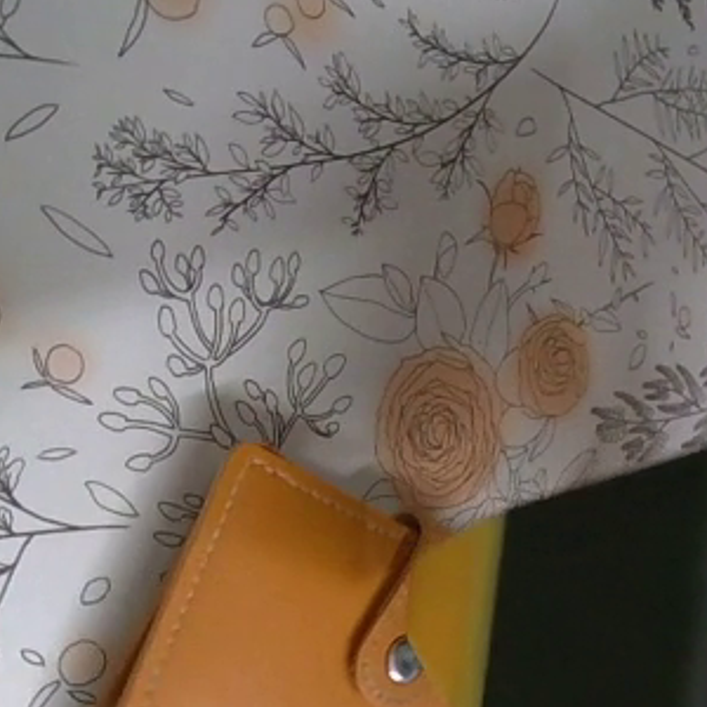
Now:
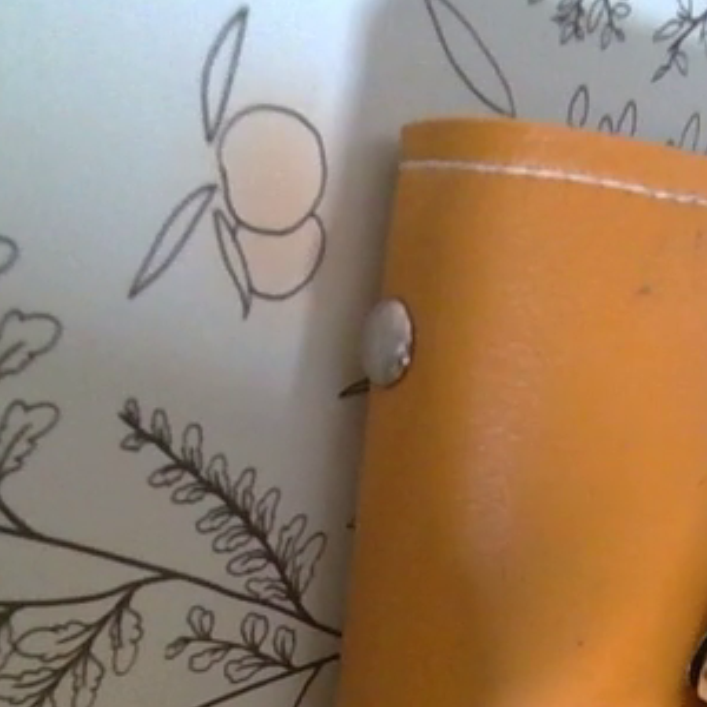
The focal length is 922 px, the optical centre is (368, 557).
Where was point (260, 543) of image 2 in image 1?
out of view
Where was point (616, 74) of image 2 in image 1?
[181, 233]
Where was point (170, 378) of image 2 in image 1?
out of view
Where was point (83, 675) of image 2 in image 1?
out of view
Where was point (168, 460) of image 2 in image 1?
out of view
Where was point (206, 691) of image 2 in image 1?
out of view
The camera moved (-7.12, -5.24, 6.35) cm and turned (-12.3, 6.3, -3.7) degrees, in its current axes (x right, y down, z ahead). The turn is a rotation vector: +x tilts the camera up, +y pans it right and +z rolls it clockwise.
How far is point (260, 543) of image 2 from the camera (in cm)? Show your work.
Same point in image 1: out of view, so can't triangulate
Depth ≈ 7.7 cm
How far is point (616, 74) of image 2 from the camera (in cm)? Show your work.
Same point in image 1: (181, 233)
Lens distortion: small
Without the rotation = (181, 233) rotated by (12.3, -6.3, 3.7) degrees = (76, -43)
Parallax in x = 76 − 616 = -540 px
Pixels from centre = 76 − 368 = -292 px
Depth = (focal length × move right − pixels from centre × move ahead) ÷ parallax = (922 × (-7.12) − (-292) × 6.35) ÷ (-540) = (-6564.64 − (-1854.2)) ÷ (-540) = -4710.44 ÷ (-540) = 8.7 cm
